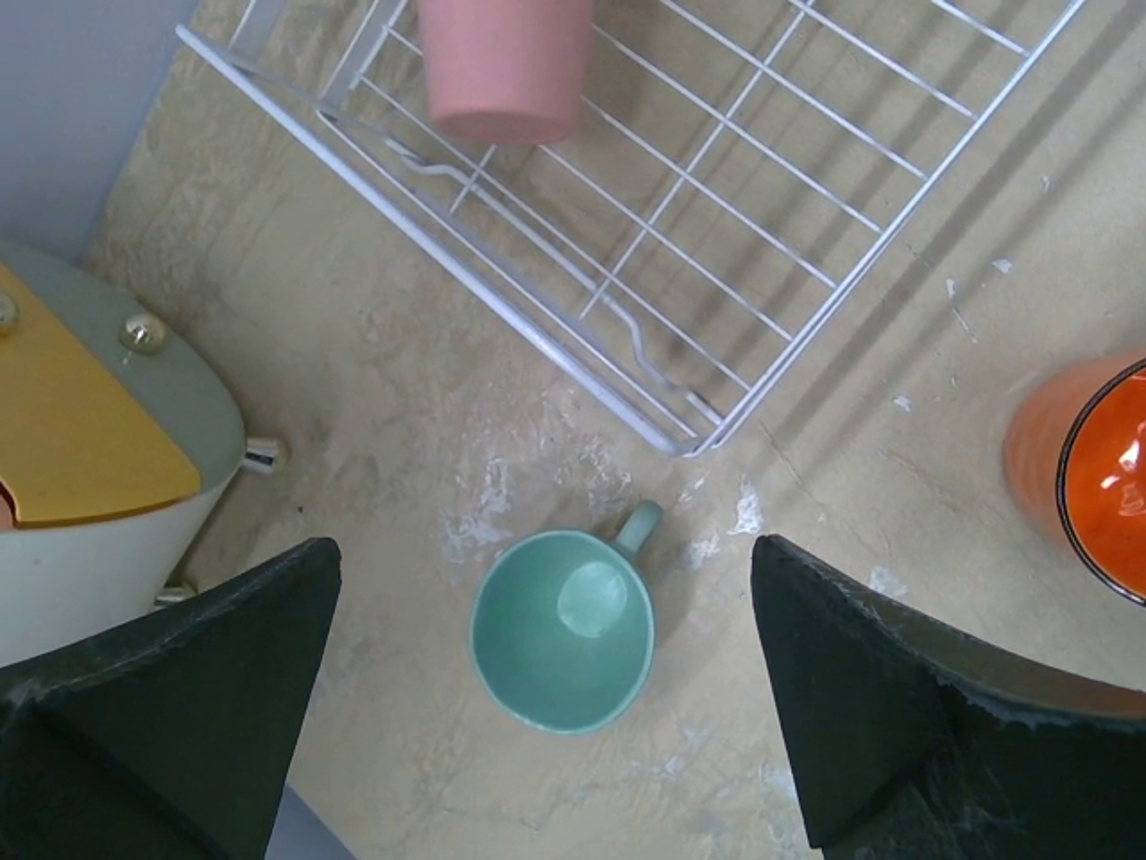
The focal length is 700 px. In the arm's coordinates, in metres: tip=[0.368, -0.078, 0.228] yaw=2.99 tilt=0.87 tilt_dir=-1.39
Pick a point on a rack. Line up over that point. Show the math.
Rack: pixel (674, 251)
Spot straight below the gripper: (711, 476)
Offset right in the picture ~ -0.019 m
Offset up in the picture ~ 0.111 m
Picture right, in the arm's axes = (cos(yaw), sin(yaw)) = (cos(2.99), sin(2.99)) = (-0.989, 0.151)
Picture up, in the arm's axes = (-sin(yaw), cos(yaw)) = (-0.151, -0.989)
Move = offset right * picture right + offset up * picture up = -0.019 * (-0.989, 0.151) + 0.111 * (-0.151, -0.989) = (0.002, -0.113) m
New position = tip + move = (0.368, -0.078) + (0.002, -0.113) = (0.370, -0.191) m
Length of the move = sqrt(0.002**2 + (-0.113)**2) = 0.113 m
Lined up to begin with (within 0.02 m)? 0.113 >= 0.02, so no
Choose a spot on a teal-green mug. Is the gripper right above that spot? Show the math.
Teal-green mug: pixel (563, 627)
Spot straight below the gripper: (711, 476)
Offset right in the picture ~ -0.075 m
Offset up in the picture ~ -0.082 m
Picture right, in the arm's axes = (cos(yaw), sin(yaw)) = (cos(2.99), sin(2.99)) = (-0.989, 0.151)
Picture up, in the arm's axes = (-sin(yaw), cos(yaw)) = (-0.151, -0.989)
Move = offset right * picture right + offset up * picture up = -0.075 * (-0.989, 0.151) + (-0.082) * (-0.151, -0.989) = (0.087, 0.070) m
New position = tip + move = (0.368, -0.078) + (0.087, 0.070) = (0.455, -0.008) m
Length of the move = sqrt(0.087**2 + 0.070**2) = 0.112 m
Lined up (within 0.02 m)? 0.112 >= 0.02, so no
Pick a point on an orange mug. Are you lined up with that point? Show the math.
Orange mug: pixel (1103, 457)
Spot straight below the gripper: (711, 476)
Offset right in the picture ~ 0.164 m
Offset up in the picture ~ 0.013 m
Picture right, in the arm's axes = (cos(yaw), sin(yaw)) = (cos(2.99), sin(2.99)) = (-0.989, 0.151)
Picture up, in the arm's axes = (-sin(yaw), cos(yaw)) = (-0.151, -0.989)
Move = offset right * picture right + offset up * picture up = 0.164 * (-0.989, 0.151) + 0.013 * (-0.151, -0.989) = (-0.164, 0.012) m
New position = tip + move = (0.368, -0.078) + (-0.164, 0.012) = (0.204, -0.066) m
Length of the move = sqrt((-0.164)**2 + 0.012**2) = 0.164 m
Lined up (within 0.02 m)? 0.164 >= 0.02, so no
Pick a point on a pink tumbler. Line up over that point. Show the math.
Pink tumbler: pixel (504, 58)
Spot straight below the gripper: (711, 476)
Offset right in the picture ~ -0.058 m
Offset up in the picture ~ 0.162 m
Picture right, in the arm's axes = (cos(yaw), sin(yaw)) = (cos(2.99), sin(2.99)) = (-0.989, 0.151)
Picture up, in the arm's axes = (-sin(yaw), cos(yaw)) = (-0.151, -0.989)
Move = offset right * picture right + offset up * picture up = -0.058 * (-0.989, 0.151) + 0.162 * (-0.151, -0.989) = (0.033, -0.169) m
New position = tip + move = (0.368, -0.078) + (0.033, -0.169) = (0.401, -0.247) m
Length of the move = sqrt(0.033**2 + (-0.169)**2) = 0.172 m
Lined up to begin with (within 0.02 m)? 0.172 >= 0.02, so no
